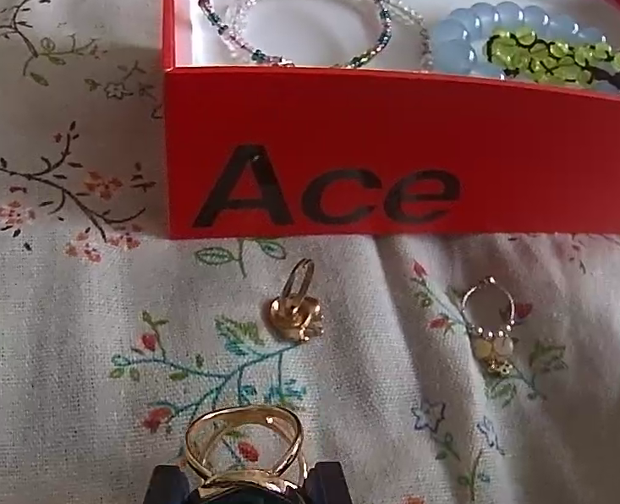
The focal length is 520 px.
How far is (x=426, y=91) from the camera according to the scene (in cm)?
14.0

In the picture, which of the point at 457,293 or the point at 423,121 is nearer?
the point at 423,121

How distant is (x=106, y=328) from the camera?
14.5 cm

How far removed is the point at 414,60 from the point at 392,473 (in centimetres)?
11.5

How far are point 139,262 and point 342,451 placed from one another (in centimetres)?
7.2

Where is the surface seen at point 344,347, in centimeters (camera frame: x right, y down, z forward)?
(0.9, 2.4, 15.8)

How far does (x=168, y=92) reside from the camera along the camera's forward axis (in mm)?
130

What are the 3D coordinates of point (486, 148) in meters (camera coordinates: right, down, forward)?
(0.046, -0.028, 0.158)

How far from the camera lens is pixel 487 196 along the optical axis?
174 mm

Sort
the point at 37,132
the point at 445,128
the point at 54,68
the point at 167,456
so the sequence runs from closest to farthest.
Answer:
the point at 167,456, the point at 445,128, the point at 37,132, the point at 54,68

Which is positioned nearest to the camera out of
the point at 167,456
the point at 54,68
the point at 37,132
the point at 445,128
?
the point at 167,456

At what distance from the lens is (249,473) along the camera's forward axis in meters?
0.107

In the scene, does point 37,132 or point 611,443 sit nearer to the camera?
point 611,443

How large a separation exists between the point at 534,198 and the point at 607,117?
0.036 m

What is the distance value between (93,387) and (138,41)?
139 mm

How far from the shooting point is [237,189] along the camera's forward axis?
0.158m

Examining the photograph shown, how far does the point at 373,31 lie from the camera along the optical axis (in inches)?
7.32

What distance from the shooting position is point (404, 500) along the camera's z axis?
0.132 metres

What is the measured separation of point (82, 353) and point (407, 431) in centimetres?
8.1

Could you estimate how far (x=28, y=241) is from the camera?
0.152m

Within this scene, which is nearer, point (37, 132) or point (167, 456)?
point (167, 456)

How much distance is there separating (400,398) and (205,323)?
52 millimetres

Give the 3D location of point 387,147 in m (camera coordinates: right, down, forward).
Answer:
(0.020, -0.026, 0.153)
